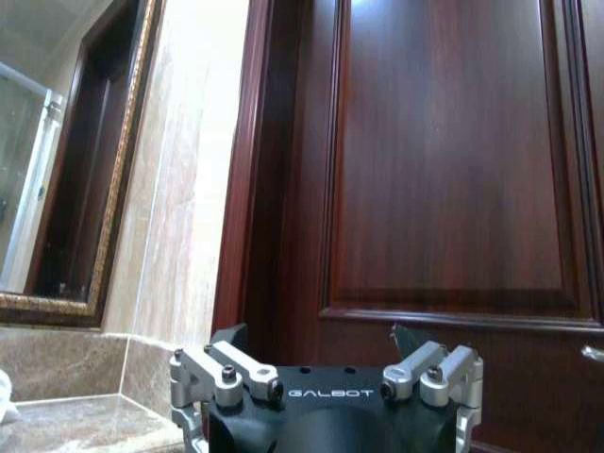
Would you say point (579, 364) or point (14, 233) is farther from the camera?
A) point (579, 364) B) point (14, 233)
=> B) point (14, 233)
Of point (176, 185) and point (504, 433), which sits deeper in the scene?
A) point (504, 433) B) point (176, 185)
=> B) point (176, 185)
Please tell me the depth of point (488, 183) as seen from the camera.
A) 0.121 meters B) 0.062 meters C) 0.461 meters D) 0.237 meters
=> C) 0.461 meters
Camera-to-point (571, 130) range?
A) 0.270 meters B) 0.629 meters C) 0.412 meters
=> C) 0.412 meters
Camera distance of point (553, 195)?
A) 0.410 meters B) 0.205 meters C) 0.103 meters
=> A) 0.410 meters
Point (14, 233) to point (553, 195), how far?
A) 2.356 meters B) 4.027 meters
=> A) 2.356 meters
